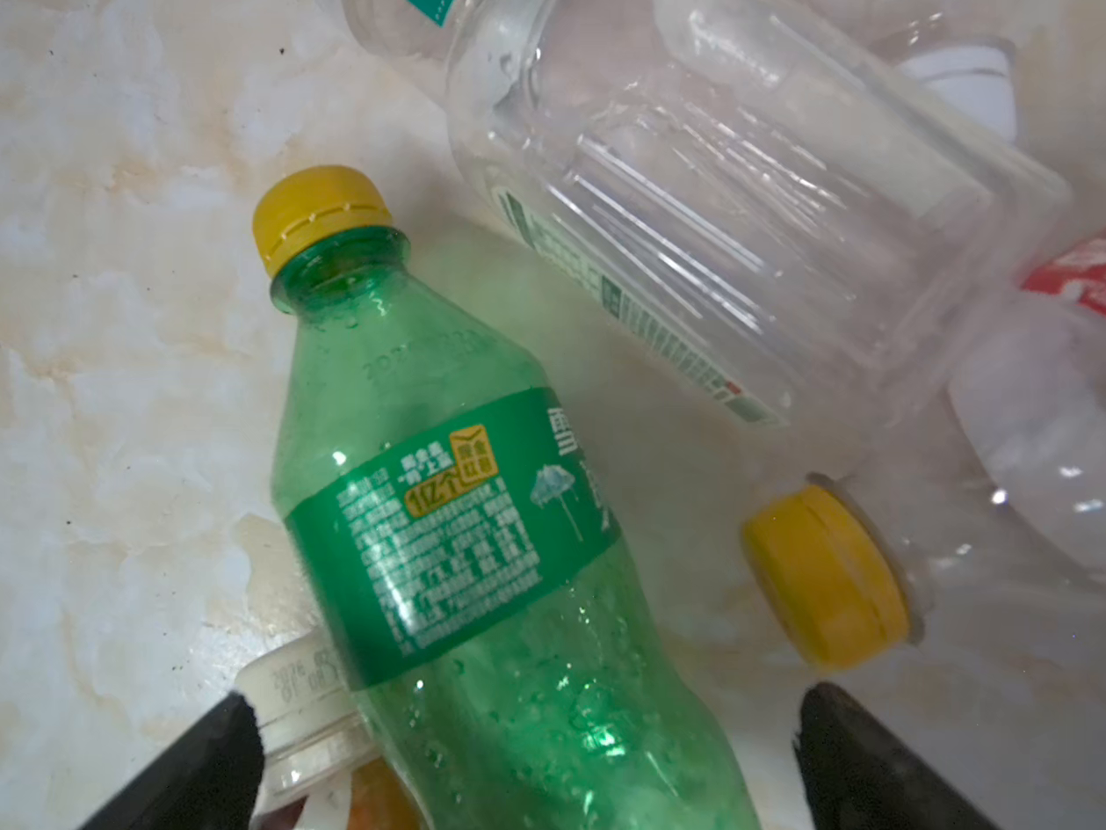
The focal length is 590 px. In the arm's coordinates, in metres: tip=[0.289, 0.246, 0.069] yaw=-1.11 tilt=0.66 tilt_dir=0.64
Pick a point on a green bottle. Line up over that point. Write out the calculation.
Green bottle: at (560, 755)
Spot straight below the gripper: (520, 720)
Gap right in the picture ≈ 0.007 m
Gap up in the picture ≈ -0.004 m
Picture right, in the arm's axes = (cos(yaw), sin(yaw)) = (cos(-1.11), sin(-1.11)) = (0.445, -0.896)
Picture up, in the arm's axes = (-sin(yaw), cos(yaw)) = (0.896, 0.445)
Move = gap right * picture right + gap up * picture up = 0.007 * (0.445, -0.896) + (-0.004) * (0.896, 0.445) = (0.000, -0.008) m
Target = tip + move = (0.289, 0.246) + (0.000, -0.008) = (0.289, 0.238) m
Distance to move = sqrt(0.000^2 + (-0.008)^2) = 0.008 m
Lined up before the move (within 0.02 m)? 0.008 < 0.02, so yes
